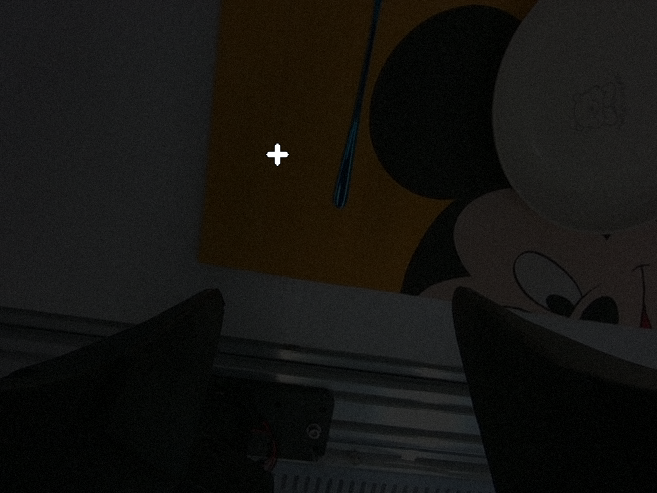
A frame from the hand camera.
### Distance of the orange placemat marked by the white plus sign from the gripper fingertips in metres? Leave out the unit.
0.19

